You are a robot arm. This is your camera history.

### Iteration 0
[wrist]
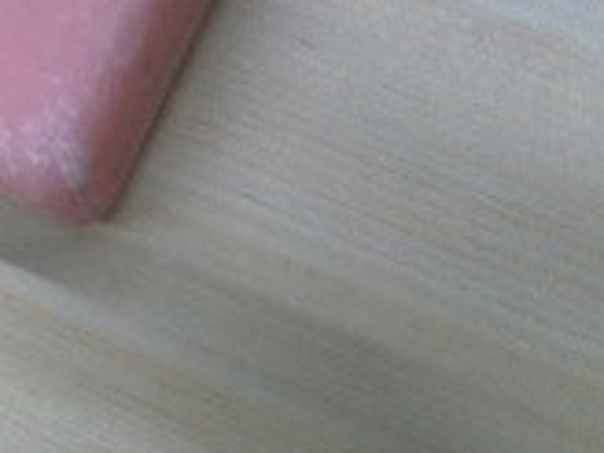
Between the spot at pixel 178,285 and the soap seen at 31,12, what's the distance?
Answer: About 0.052 m apart.
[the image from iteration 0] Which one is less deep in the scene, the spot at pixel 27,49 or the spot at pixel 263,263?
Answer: I'd say the spot at pixel 27,49.
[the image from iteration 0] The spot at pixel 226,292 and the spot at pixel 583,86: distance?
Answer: Around 0.074 m, point to point.

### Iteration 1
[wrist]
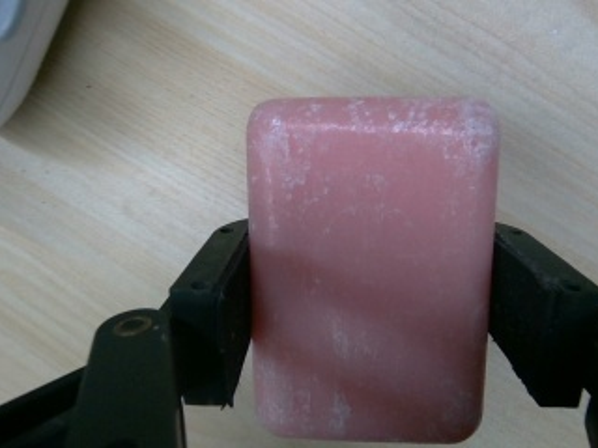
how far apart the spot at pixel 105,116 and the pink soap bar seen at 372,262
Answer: I get 0.133 m.

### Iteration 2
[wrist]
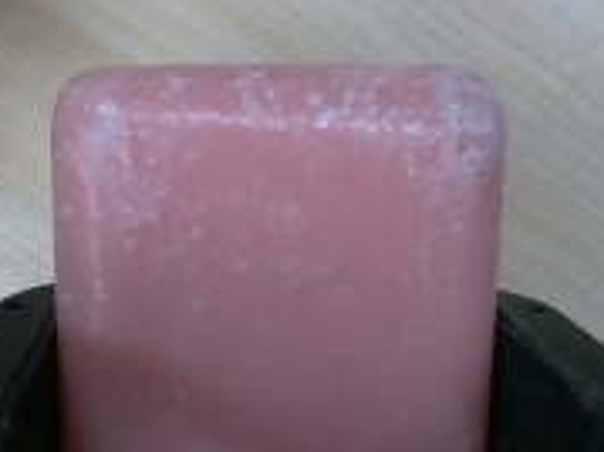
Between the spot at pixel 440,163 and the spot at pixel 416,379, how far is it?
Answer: About 0.023 m, straight-line.
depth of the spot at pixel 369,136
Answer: Estimated at 0.078 m.

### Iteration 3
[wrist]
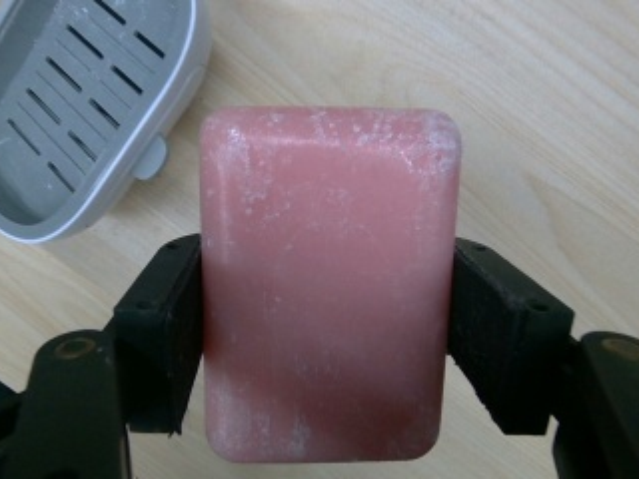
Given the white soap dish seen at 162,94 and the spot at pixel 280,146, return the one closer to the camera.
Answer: Going with the spot at pixel 280,146.
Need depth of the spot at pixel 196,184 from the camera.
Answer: About 0.212 m.
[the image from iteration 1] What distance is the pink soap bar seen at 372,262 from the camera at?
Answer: Depth: 0.078 m.
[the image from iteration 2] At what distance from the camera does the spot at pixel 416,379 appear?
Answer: Maybe 0.082 m.

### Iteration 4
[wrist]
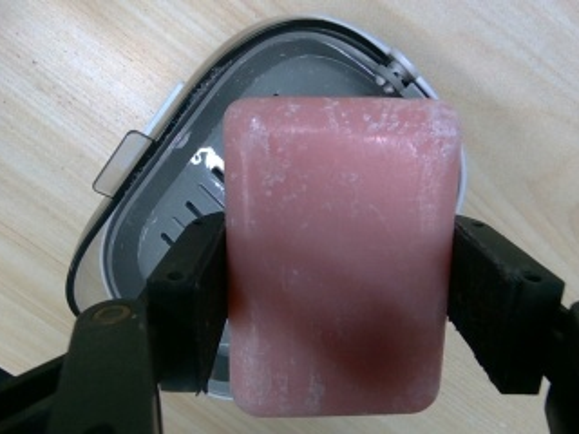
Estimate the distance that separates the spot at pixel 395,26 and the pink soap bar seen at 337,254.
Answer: About 0.104 m, straight-line.
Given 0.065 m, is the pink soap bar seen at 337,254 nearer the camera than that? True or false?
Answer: false
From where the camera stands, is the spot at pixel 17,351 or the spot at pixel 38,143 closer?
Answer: Should be the spot at pixel 38,143.
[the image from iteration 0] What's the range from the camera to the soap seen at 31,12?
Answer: It's roughly 0.120 m from the lens.
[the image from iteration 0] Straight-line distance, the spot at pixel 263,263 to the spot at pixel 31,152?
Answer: 0.047 m or so.
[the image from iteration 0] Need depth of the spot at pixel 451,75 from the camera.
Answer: Maybe 0.150 m.
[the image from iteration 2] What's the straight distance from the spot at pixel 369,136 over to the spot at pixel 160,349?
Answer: approx 0.032 m
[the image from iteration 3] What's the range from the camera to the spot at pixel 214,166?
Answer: Approximately 0.078 m.
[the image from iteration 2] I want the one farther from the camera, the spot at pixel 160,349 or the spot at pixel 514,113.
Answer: The spot at pixel 514,113 is the more distant one.
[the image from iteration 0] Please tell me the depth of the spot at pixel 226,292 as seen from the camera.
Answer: Looks like 0.145 m.
